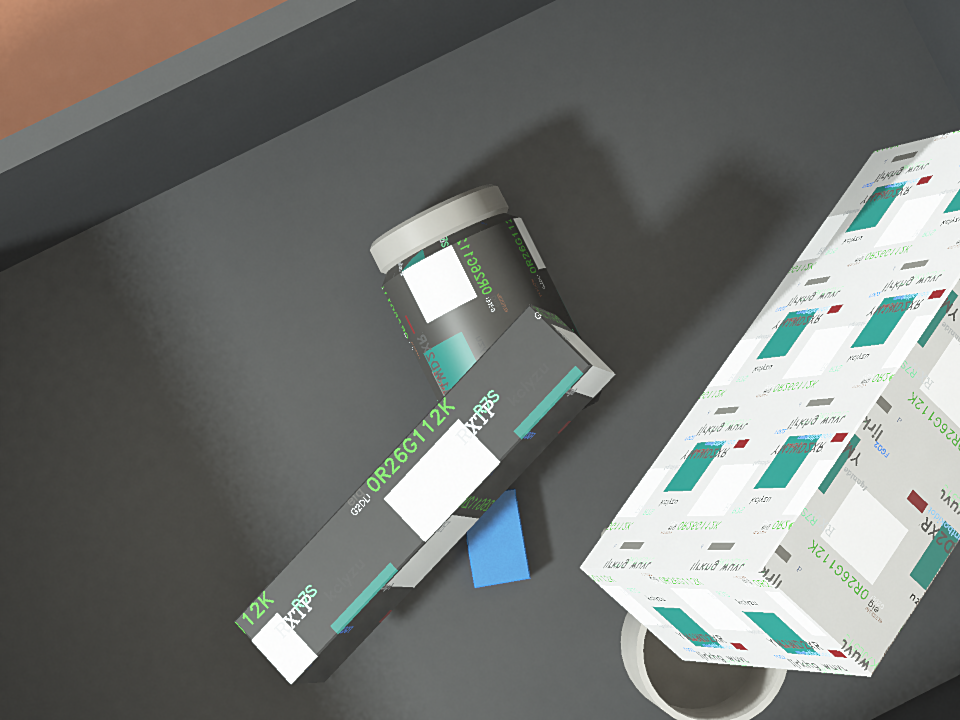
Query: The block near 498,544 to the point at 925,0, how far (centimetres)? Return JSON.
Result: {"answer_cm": 32.6}
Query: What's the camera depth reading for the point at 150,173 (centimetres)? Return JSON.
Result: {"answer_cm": 116.6}
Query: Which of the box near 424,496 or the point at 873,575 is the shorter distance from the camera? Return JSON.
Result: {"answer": "point at 873,575"}
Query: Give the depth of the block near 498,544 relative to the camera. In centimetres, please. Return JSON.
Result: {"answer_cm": 120.7}
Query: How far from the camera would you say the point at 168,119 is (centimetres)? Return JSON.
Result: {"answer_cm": 106.7}
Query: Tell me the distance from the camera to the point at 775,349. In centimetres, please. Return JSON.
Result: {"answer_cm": 106.0}
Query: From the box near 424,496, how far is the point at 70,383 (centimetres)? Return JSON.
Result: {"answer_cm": 20.5}
